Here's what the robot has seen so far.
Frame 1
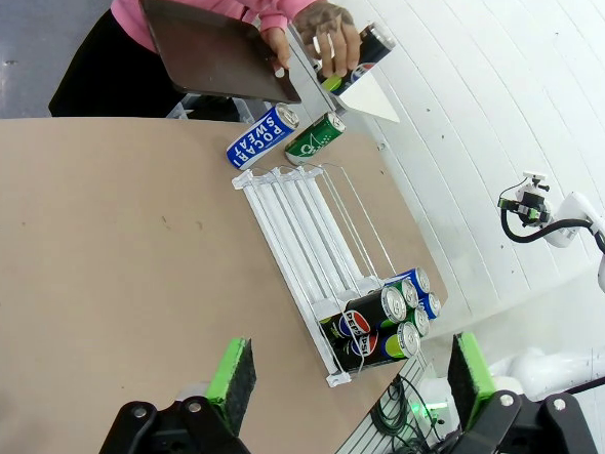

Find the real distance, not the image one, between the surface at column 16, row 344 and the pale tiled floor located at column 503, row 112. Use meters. 2.10 m
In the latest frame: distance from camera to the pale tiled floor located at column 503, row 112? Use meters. 1.71 m
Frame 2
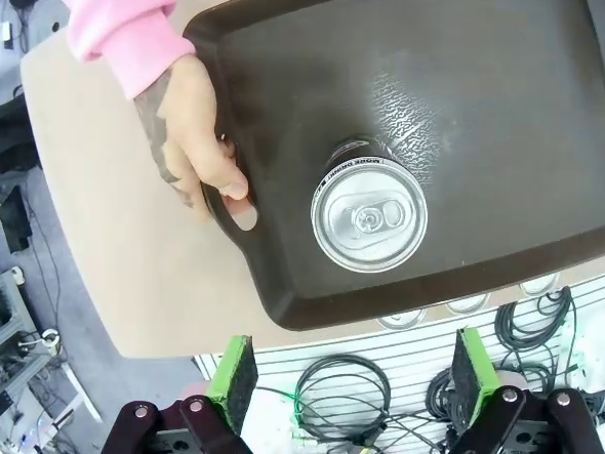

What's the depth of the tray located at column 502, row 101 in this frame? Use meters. 0.28 m
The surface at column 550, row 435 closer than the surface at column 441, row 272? yep
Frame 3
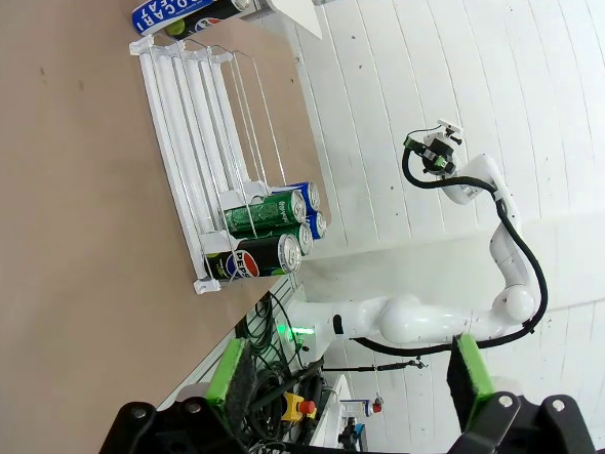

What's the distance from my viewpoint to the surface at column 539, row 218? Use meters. 1.76 m
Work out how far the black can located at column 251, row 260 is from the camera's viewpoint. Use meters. 0.50 m
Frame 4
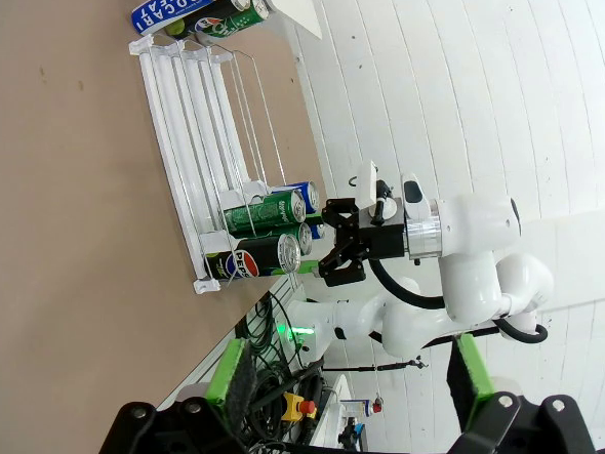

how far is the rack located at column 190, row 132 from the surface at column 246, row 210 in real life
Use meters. 0.15 m
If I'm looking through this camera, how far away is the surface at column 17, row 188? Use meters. 0.28 m
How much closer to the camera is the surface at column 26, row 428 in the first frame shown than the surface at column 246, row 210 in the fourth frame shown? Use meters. 0.33 m
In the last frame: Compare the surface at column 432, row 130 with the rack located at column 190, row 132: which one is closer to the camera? the rack located at column 190, row 132
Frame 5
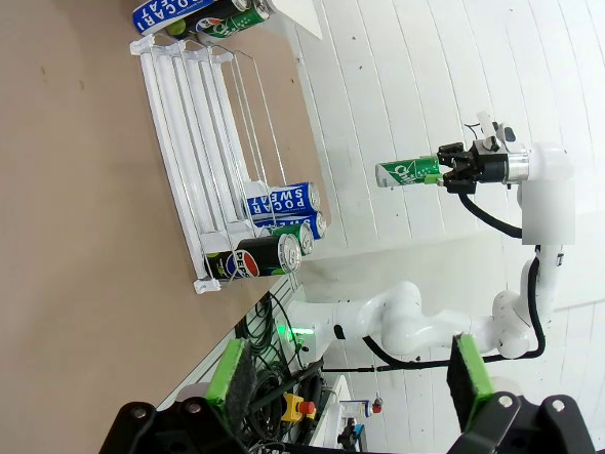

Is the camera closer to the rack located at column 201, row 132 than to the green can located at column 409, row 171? yep
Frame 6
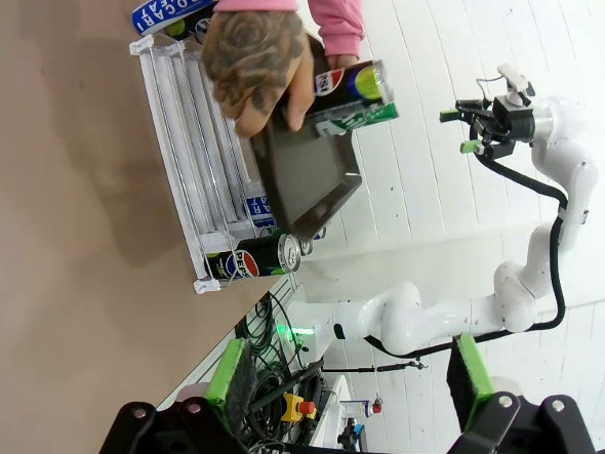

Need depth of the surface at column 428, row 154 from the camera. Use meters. 1.89 m
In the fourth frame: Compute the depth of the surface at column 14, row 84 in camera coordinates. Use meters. 0.28 m
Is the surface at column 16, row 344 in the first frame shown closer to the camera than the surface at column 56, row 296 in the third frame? yep
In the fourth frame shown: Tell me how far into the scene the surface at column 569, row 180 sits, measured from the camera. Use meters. 1.64 m
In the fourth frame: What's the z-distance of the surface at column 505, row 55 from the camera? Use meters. 1.60 m
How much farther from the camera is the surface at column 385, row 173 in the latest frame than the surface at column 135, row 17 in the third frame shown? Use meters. 1.56 m
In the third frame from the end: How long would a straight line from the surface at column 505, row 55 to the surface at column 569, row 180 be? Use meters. 0.75 m
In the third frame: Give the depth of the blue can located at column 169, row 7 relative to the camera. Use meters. 0.42 m
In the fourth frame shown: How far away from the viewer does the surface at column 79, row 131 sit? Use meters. 0.36 m
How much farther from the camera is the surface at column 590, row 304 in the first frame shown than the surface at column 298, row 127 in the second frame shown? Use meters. 1.25 m
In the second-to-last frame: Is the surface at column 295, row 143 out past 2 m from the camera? nope
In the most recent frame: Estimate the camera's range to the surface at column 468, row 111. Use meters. 0.62 m
